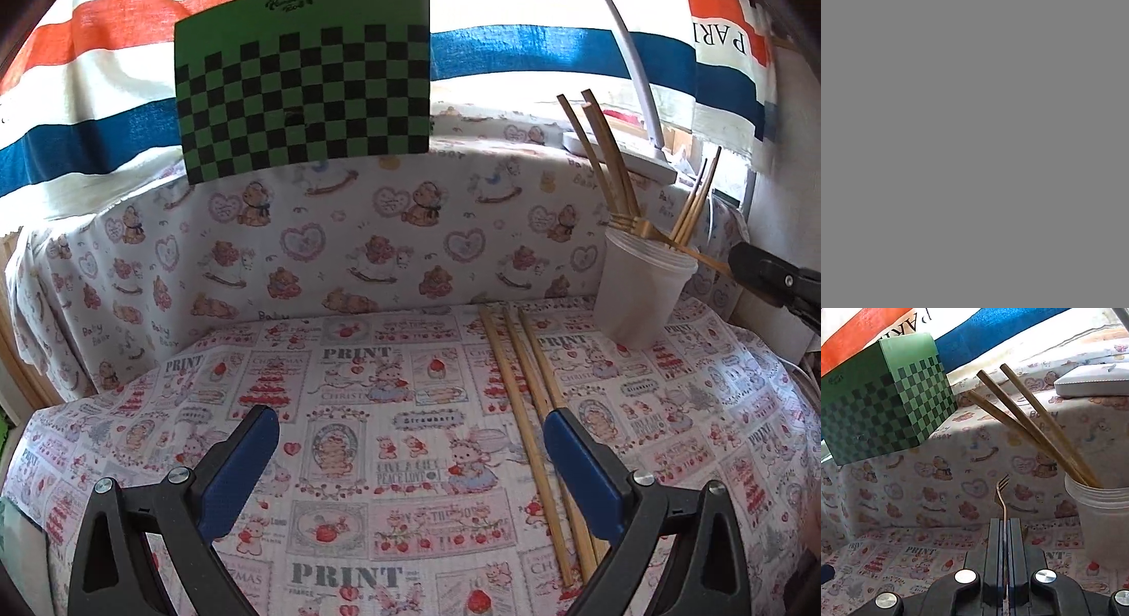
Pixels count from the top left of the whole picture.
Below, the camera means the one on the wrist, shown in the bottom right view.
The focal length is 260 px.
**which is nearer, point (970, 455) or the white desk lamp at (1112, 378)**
The white desk lamp at (1112, 378).

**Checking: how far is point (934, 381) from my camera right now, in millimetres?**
346 mm.

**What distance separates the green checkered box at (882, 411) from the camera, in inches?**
11.2 in.

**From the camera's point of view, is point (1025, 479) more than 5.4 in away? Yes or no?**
Yes.

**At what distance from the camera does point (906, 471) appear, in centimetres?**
34.8 cm.

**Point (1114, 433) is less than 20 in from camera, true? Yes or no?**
Yes.

